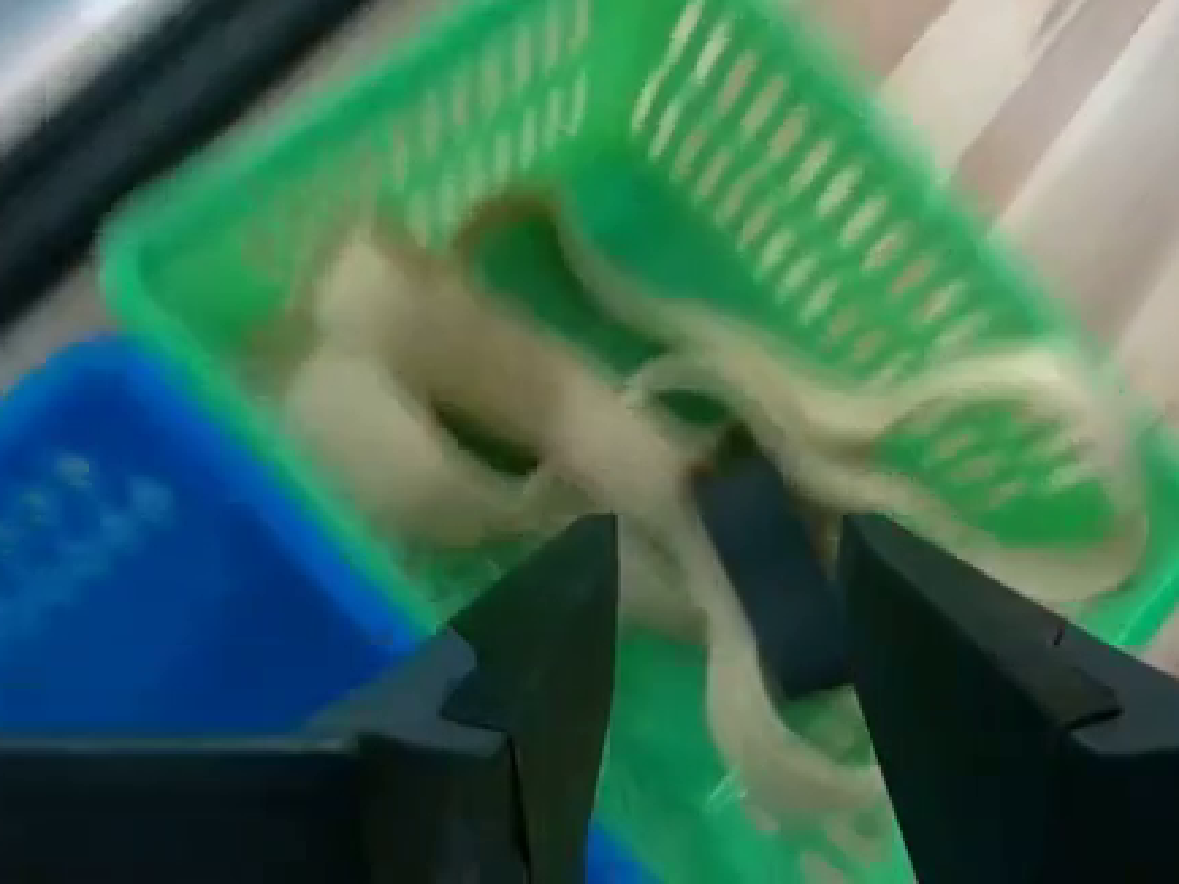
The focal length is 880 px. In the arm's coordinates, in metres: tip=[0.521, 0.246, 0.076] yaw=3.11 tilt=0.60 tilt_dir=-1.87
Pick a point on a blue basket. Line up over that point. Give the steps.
Blue basket: at (85, 584)
Spot straight below the gripper: (659, 572)
Error right in the image: about -0.103 m
Error up in the image: about -0.002 m
Image right, in the arm's axes = (cos(yaw), sin(yaw)) = (cos(3.11), sin(3.11)) = (-1.000, 0.032)
Image up, in the arm's axes = (-sin(yaw), cos(yaw)) = (-0.032, -1.000)
Move = error right * image right + error up * image up = -0.103 * (-1.000, 0.032) + (-0.002) * (-0.032, -1.000) = (0.103, -0.001) m
New position = tip + move = (0.521, 0.246) + (0.103, -0.001) = (0.624, 0.245) m
Distance to move = sqrt(0.103^2 + (-0.001)^2) = 0.103 m
Lined up already (within 0.02 m)? 0.103 >= 0.02, so no
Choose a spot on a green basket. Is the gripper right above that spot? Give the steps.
Green basket: at (627, 82)
Spot straight below the gripper: (659, 572)
Error right in the image: about -0.007 m
Error up in the image: about 0.103 m
Image right, in the arm's axes = (cos(yaw), sin(yaw)) = (cos(3.11), sin(3.11)) = (-1.000, 0.032)
Image up, in the arm's axes = (-sin(yaw), cos(yaw)) = (-0.032, -1.000)
Move = error right * image right + error up * image up = -0.007 * (-1.000, 0.032) + 0.103 * (-0.032, -1.000) = (0.004, -0.103) m
New position = tip + move = (0.521, 0.246) + (0.004, -0.103) = (0.525, 0.143) m
Distance to move = sqrt(0.004^2 + (-0.103)^2) = 0.103 m
Lined up (within 0.02 m)? 0.103 >= 0.02, so no
